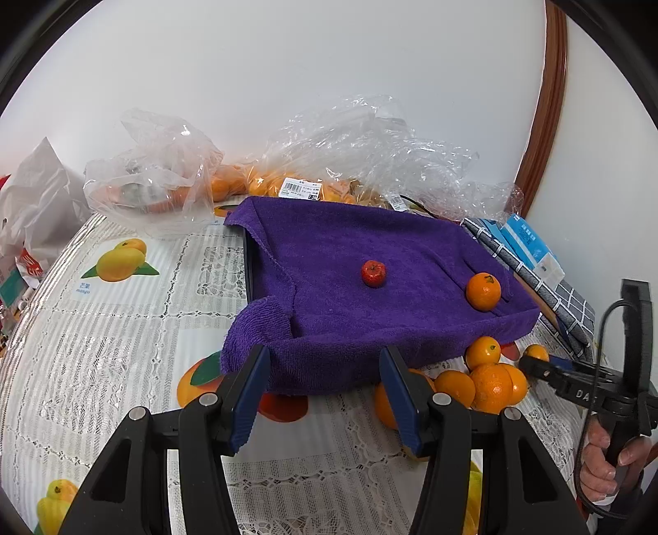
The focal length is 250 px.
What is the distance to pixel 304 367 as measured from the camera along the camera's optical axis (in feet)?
0.431

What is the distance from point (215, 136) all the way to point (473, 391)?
483mm

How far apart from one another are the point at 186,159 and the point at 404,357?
25.3cm

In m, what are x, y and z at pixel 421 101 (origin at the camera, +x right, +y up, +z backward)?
(0.195, 0.372, -0.382)

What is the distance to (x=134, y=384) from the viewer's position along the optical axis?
11.7 centimetres

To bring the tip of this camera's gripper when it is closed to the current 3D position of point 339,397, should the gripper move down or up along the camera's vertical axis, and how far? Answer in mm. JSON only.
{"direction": "down", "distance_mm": 37}

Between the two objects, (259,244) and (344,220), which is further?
(344,220)

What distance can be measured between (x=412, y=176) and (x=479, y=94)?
1.007 feet

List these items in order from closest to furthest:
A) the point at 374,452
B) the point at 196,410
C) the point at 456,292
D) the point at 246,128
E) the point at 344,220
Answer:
the point at 196,410
the point at 374,452
the point at 456,292
the point at 344,220
the point at 246,128

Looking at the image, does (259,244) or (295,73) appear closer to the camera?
(259,244)

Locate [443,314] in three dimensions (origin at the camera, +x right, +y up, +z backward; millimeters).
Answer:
(118, -28, -232)

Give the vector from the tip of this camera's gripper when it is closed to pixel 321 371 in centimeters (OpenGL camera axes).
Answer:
(-0.2, -1.3, -0.5)

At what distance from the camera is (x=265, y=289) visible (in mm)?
197

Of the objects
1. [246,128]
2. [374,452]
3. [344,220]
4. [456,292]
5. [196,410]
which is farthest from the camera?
[246,128]

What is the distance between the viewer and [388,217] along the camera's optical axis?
1.088 feet

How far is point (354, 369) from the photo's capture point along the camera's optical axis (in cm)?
14.3

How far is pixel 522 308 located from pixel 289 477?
31.8 cm

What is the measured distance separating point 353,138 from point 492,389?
0.424 m

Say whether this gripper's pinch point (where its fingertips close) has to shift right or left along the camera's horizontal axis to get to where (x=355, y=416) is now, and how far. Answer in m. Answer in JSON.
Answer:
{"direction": "right", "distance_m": 0.019}

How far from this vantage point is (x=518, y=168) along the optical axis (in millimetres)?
523

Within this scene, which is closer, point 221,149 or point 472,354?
point 472,354

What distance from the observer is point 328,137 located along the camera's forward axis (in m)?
0.384

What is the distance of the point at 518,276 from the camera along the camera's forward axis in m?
0.299

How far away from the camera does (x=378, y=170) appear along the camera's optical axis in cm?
39.9

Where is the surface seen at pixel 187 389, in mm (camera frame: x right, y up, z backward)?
(-84, -63, -128)

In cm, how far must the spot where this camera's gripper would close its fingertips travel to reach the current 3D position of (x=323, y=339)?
1.1

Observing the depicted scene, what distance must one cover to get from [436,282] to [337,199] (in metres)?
0.183
